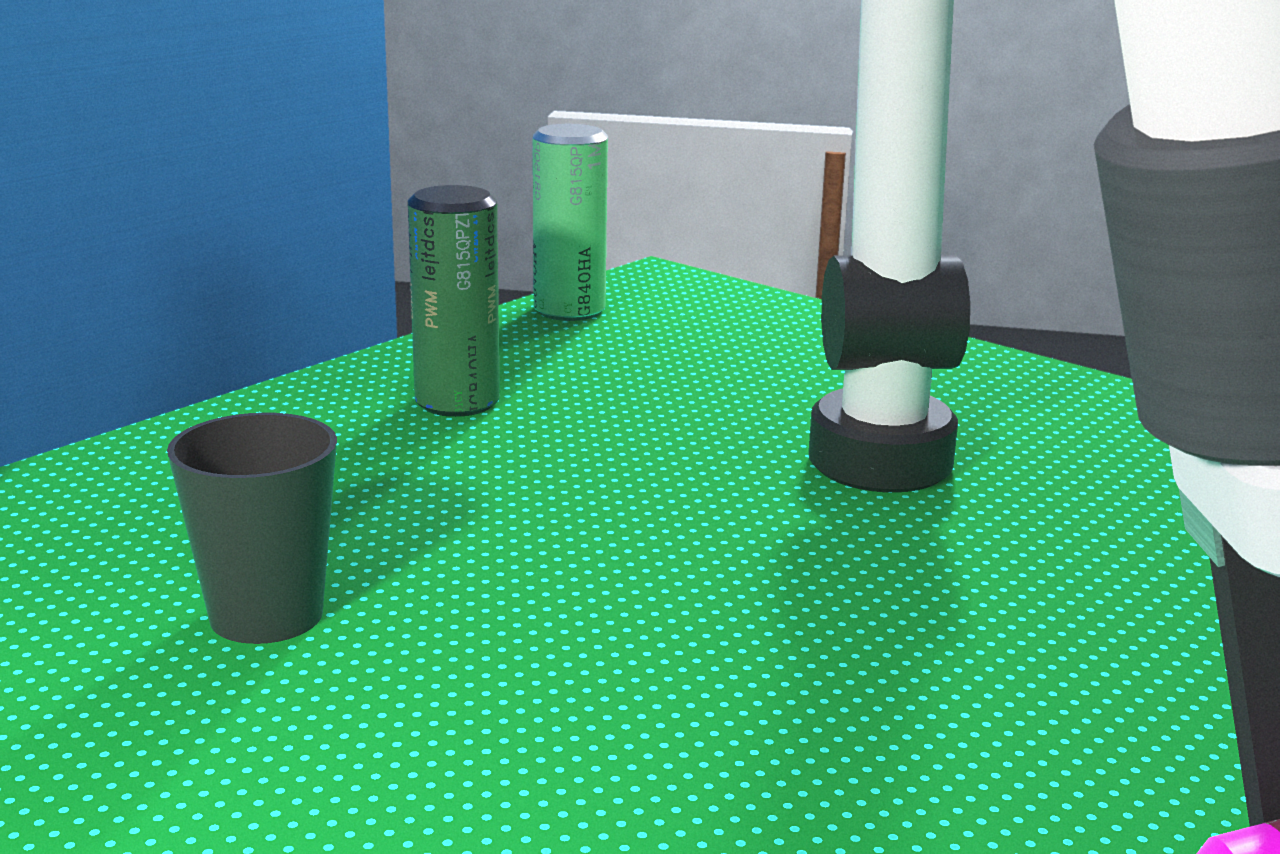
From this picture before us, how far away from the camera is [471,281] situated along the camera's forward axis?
93.4cm

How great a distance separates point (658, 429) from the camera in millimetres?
957

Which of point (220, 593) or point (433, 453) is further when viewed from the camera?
point (433, 453)

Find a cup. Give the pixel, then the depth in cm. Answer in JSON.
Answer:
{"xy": [258, 520], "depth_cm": 68.2}

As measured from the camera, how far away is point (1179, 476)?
0.376m

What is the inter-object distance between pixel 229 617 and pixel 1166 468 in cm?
53.9

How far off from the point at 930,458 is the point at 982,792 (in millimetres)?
284

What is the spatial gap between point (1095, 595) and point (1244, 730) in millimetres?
350

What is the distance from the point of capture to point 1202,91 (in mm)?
308

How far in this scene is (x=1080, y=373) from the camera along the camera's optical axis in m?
1.064

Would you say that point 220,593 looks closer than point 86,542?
Yes

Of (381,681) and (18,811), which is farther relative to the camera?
(381,681)

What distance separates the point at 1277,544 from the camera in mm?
332

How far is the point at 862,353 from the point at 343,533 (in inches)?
11.55

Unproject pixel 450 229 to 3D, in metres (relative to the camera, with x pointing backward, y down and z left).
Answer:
(-0.919, -0.115, 0.111)

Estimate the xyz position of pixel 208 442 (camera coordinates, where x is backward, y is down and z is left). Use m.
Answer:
(-0.726, 0.007, 0.199)

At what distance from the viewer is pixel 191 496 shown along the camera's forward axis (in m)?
0.683

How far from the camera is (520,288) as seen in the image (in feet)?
13.827
